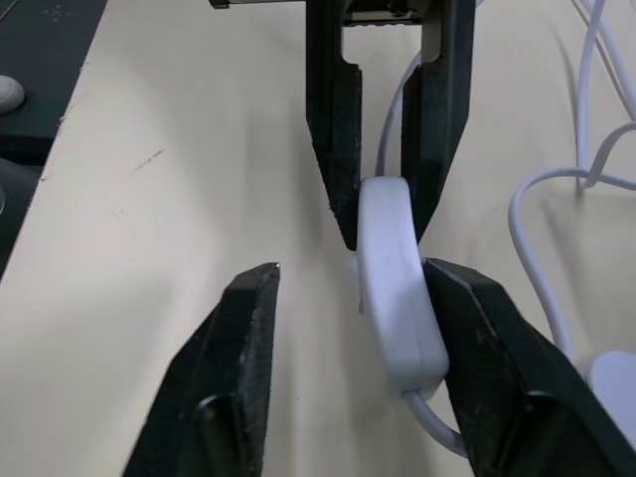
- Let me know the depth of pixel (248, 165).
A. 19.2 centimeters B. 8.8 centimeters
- A
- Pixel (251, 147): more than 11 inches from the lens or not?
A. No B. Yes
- A
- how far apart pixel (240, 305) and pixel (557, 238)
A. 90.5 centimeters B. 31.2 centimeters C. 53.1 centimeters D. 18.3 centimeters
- D
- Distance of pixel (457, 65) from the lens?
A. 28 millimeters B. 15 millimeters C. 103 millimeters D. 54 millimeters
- C
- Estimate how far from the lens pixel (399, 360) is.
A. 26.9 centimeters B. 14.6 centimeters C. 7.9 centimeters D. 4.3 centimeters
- C
